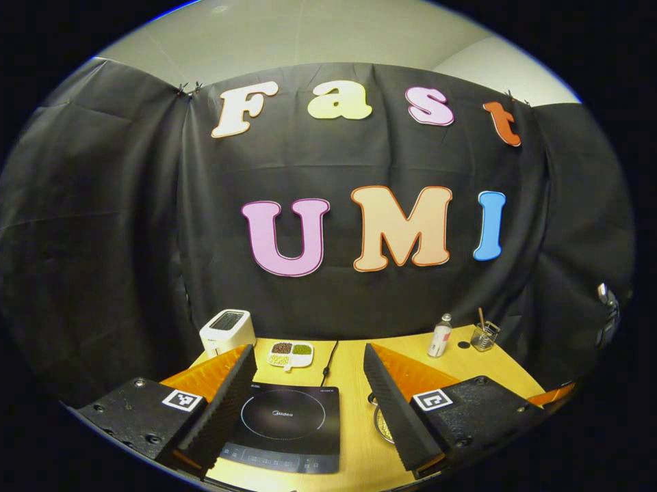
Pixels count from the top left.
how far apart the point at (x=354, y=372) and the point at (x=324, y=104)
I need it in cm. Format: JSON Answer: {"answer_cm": 103.0}
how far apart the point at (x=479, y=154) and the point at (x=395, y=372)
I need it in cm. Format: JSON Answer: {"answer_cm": 90.3}
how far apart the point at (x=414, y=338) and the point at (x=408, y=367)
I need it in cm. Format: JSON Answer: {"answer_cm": 76.4}
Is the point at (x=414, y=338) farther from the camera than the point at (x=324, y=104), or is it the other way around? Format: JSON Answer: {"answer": "point at (x=414, y=338)"}
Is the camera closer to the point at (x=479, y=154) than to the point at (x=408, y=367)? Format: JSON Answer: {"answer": false}
